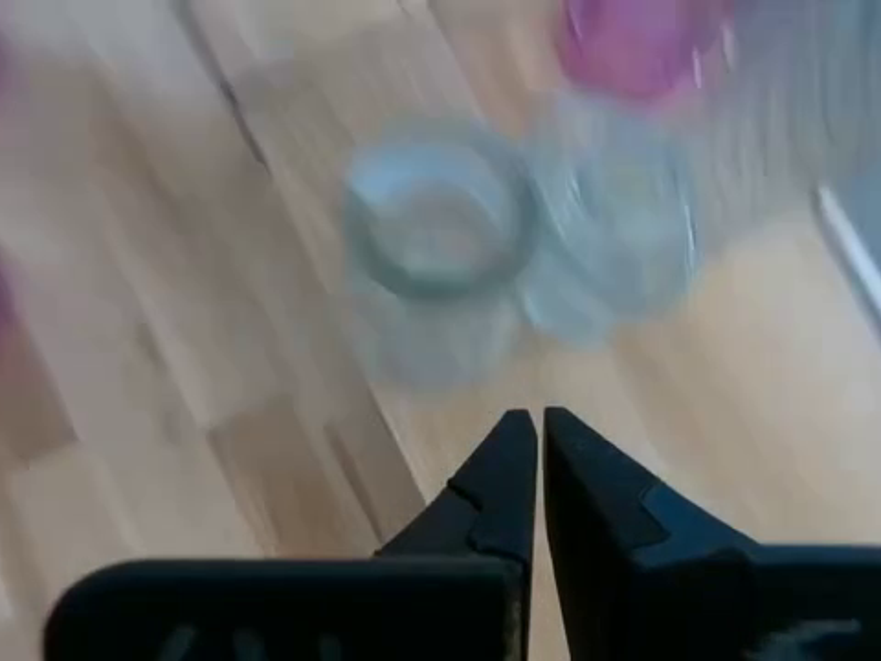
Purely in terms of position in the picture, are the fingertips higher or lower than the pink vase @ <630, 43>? Lower
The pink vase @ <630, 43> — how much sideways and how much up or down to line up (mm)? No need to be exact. Right 42 mm / up 78 mm
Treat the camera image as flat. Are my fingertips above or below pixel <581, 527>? Above
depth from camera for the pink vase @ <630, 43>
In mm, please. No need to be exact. 214 mm
